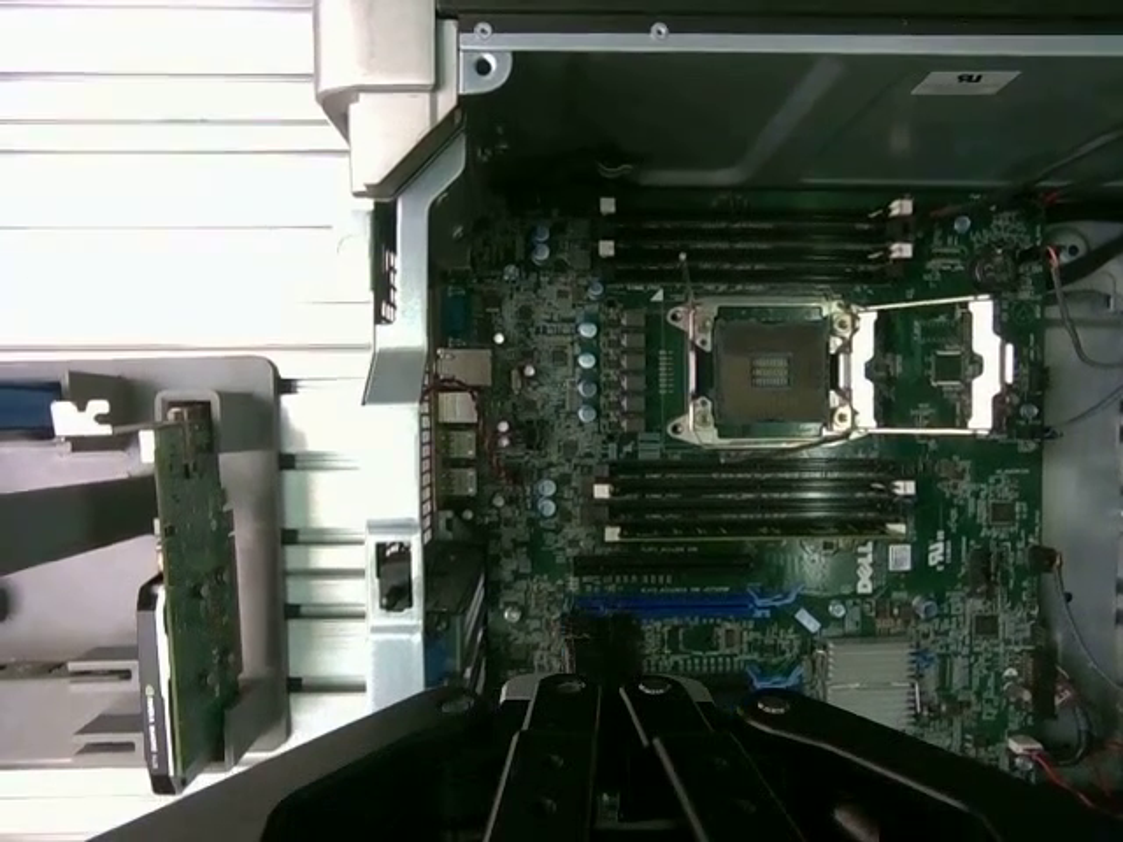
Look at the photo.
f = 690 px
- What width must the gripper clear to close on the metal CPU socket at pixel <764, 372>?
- 5.7 centimetres
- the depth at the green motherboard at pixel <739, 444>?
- 34.6 centimetres
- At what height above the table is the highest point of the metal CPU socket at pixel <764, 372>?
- 2.3 centimetres
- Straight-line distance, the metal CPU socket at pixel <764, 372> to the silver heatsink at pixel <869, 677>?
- 16.2 centimetres
